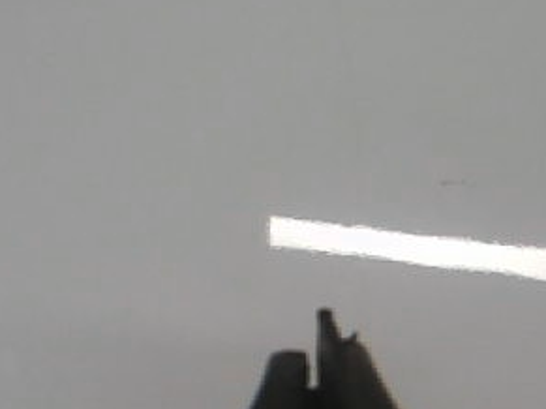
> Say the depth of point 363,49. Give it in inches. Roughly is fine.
Roughly 13 in from the viewpoint.
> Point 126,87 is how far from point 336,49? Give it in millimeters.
Straight line: 79 mm.
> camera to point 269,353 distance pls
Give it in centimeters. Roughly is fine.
About 33 cm.
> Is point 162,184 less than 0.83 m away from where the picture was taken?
yes
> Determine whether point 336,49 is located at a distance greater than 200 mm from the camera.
yes
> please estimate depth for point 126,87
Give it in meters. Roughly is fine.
I'd say 0.34 m.
